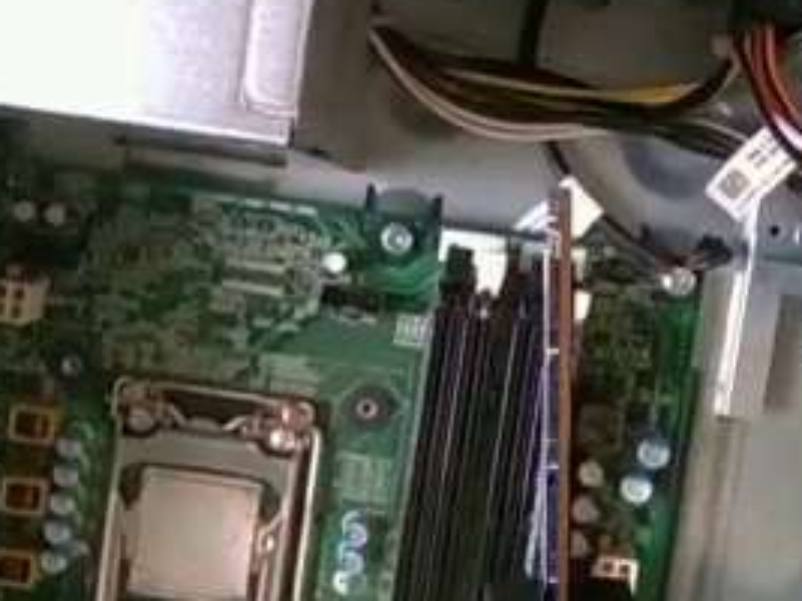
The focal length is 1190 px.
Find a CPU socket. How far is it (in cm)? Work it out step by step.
Position in the image: (211, 503)
Edges: (108, 519), (312, 536)
Apparent size = √((312 − 108)² + (536 − 519)²) = 205 px
Real size ≈ 5.1 cm
Depth = focal length × real size / apparent size = 1190 × 5.1 / 205 = 29.6 cm
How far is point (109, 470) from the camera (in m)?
0.30
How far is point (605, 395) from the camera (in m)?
0.30
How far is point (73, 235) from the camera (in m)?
0.30
